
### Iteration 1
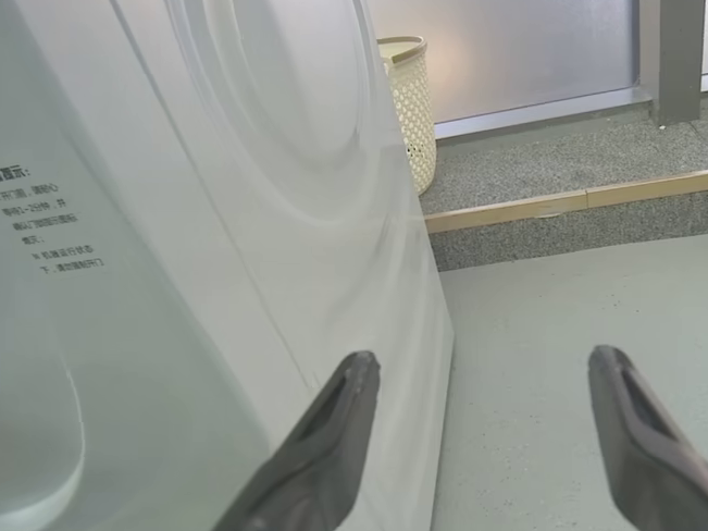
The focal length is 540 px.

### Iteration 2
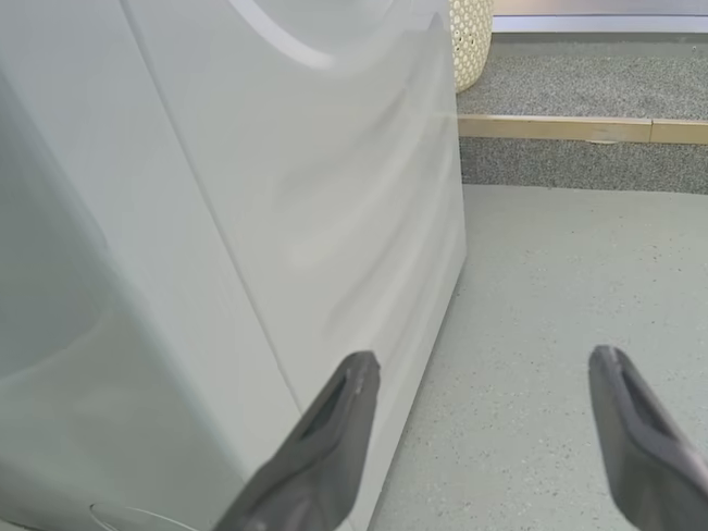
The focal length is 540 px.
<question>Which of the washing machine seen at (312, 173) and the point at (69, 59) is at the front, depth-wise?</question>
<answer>The point at (69, 59)</answer>
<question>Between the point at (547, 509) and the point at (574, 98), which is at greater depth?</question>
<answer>The point at (574, 98)</answer>

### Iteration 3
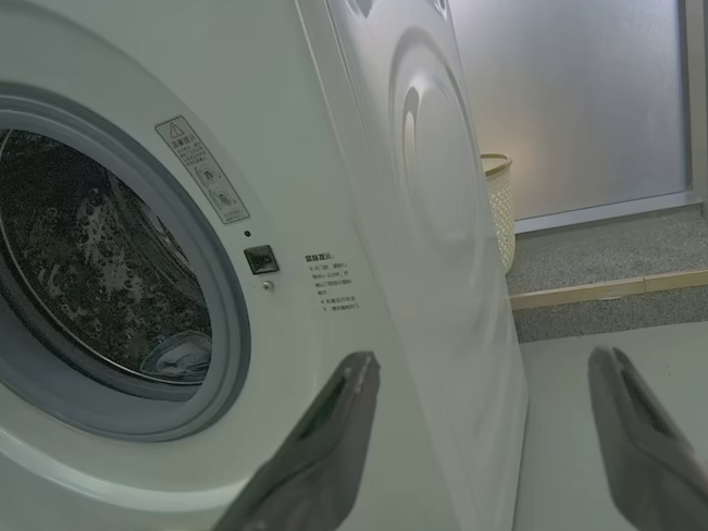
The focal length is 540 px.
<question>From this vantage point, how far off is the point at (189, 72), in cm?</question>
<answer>39.4 centimeters</answer>
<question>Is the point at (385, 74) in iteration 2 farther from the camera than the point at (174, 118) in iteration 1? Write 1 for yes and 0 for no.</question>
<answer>1</answer>
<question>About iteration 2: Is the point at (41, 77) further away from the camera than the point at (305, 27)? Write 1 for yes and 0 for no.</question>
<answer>0</answer>

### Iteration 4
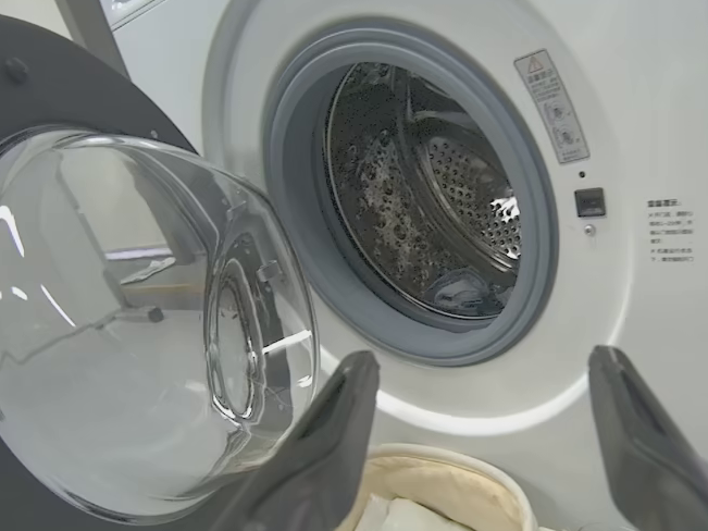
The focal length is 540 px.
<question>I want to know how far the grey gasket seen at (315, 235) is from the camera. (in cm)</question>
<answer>64.6 centimeters</answer>
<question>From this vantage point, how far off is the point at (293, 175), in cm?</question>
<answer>61.6 centimeters</answer>
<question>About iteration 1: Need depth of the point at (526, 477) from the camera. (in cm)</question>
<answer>58.0 centimeters</answer>
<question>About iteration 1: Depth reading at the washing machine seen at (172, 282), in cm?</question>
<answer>26.0 centimeters</answer>

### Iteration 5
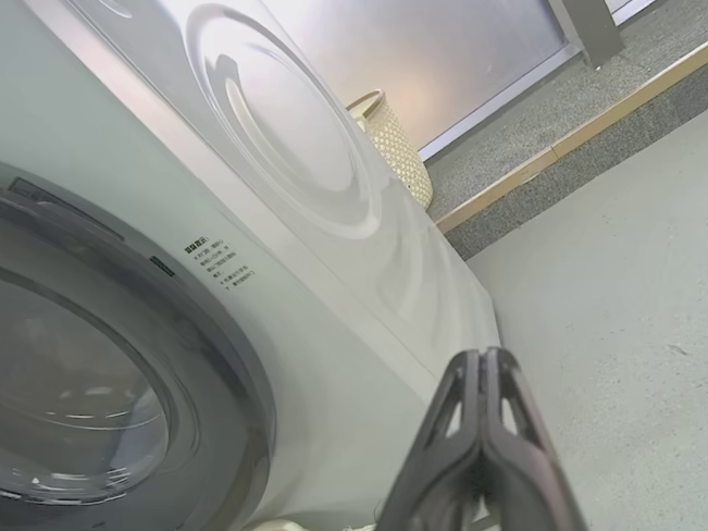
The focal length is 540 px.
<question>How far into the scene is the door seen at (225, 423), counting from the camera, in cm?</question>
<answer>51.1 centimeters</answer>
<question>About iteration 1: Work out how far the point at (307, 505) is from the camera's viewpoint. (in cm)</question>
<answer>7.8 centimeters</answer>
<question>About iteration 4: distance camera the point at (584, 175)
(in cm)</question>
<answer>38.6 centimeters</answer>
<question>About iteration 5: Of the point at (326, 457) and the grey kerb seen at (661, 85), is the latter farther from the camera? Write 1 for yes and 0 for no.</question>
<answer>1</answer>
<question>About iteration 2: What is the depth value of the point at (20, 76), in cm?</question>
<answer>17.2 centimeters</answer>
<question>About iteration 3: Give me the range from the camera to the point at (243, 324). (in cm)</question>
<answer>49.5 centimeters</answer>
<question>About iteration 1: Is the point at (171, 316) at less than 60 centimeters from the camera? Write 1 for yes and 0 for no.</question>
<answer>1</answer>
